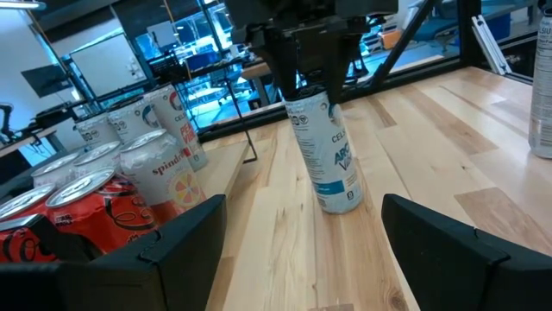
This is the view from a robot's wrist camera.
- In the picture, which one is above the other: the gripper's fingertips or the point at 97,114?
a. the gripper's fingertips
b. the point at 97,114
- b
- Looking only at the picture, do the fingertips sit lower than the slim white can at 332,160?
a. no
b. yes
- b
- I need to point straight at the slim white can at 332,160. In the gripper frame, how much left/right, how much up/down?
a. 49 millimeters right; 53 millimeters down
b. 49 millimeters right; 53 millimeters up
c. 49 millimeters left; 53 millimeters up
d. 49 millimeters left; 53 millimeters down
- a
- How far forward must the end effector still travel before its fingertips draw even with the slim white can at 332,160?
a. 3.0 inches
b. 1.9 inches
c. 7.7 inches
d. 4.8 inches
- c
